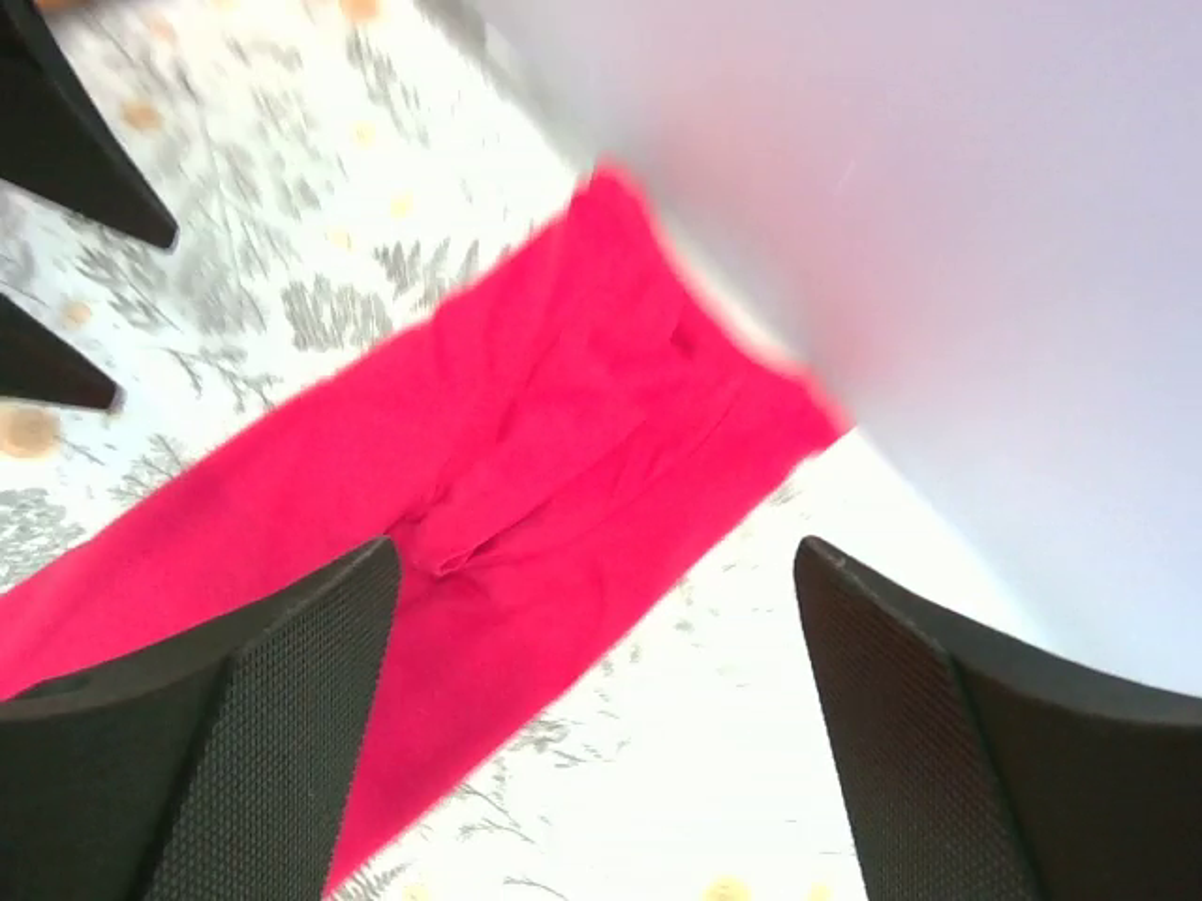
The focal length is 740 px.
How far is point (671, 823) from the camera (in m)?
0.397
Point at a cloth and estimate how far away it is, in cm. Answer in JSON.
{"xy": [586, 436], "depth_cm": 42.4}
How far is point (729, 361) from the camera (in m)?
0.461
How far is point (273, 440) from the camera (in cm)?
40.6
